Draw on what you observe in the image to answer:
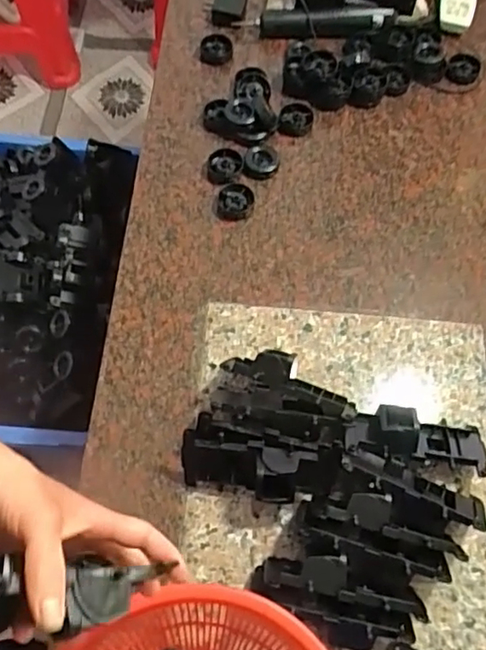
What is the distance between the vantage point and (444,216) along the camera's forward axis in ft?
2.621

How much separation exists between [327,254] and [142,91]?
1205 millimetres

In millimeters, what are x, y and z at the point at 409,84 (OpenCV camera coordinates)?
(248, -357, 917)

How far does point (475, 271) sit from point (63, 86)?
4.967 ft

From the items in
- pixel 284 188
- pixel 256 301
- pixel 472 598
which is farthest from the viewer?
pixel 284 188

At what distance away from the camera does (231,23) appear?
943 millimetres

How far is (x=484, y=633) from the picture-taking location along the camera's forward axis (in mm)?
566

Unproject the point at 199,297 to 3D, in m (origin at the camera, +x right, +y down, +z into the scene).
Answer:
(-0.052, -0.032, 0.730)

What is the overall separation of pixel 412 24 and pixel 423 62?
0.271 feet

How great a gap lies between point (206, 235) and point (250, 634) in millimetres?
466

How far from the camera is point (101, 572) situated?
36.7 centimetres

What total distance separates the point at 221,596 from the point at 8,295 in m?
0.637

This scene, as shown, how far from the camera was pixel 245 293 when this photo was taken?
73.6 centimetres

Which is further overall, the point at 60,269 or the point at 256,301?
the point at 60,269

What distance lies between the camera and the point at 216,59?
2.992ft

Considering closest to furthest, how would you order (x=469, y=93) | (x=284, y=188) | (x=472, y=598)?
(x=472, y=598) → (x=284, y=188) → (x=469, y=93)

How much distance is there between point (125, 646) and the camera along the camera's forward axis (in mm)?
518

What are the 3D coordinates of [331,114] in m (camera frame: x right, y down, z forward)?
(0.128, -0.302, 0.888)

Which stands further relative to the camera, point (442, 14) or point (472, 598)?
point (442, 14)

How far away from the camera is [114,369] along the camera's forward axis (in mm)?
680

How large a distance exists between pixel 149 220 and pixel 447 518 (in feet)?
1.638

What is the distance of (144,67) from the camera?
1.740 metres

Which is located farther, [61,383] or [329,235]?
[61,383]
